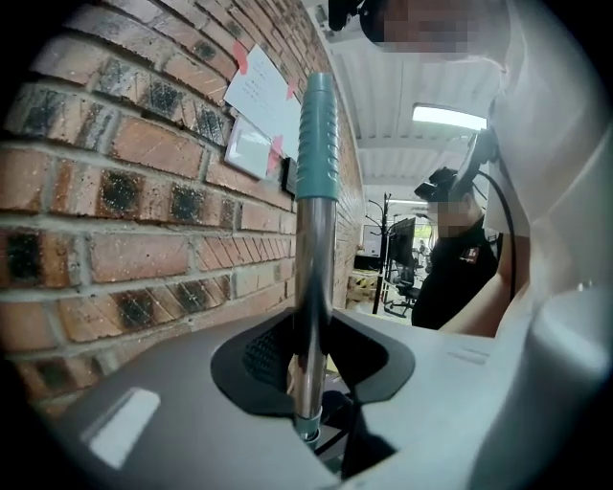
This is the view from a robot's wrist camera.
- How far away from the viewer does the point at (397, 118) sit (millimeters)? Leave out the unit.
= 1382
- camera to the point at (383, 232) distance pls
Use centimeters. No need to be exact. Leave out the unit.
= 124
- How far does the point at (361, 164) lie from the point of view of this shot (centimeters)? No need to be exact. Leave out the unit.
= 275
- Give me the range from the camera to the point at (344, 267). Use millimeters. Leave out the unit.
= 1362
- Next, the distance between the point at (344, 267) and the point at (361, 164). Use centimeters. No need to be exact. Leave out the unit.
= 248
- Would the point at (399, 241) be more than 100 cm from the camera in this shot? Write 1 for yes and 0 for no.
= 1
